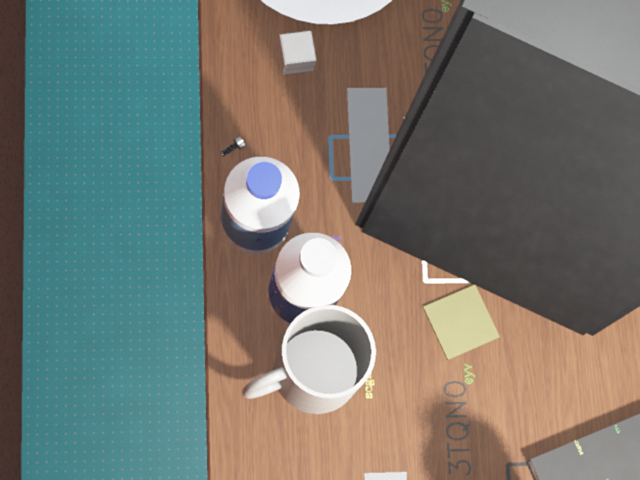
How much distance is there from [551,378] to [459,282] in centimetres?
12.2

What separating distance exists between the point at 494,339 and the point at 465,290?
0.053m

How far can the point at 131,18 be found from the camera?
2352mm

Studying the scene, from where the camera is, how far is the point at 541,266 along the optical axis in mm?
1233

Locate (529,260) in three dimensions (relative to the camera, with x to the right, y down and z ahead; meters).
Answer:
(0.176, 0.017, 1.232)

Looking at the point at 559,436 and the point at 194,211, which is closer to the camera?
the point at 559,436

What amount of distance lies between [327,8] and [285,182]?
0.234 metres

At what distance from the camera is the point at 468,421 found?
1.335 meters

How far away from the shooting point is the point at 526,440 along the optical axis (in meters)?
1.336

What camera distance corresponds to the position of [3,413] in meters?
1.936

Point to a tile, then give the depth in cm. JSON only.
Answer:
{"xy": [461, 322], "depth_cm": 135.3}

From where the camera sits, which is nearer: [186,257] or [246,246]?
[246,246]

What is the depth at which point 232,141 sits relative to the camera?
1.376 m

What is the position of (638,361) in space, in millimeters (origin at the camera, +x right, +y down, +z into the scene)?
(297, 113, 1365)

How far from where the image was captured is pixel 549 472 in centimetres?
131.2

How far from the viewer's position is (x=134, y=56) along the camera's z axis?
7.666 feet

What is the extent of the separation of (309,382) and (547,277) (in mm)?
237

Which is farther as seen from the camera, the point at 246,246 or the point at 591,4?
the point at 246,246
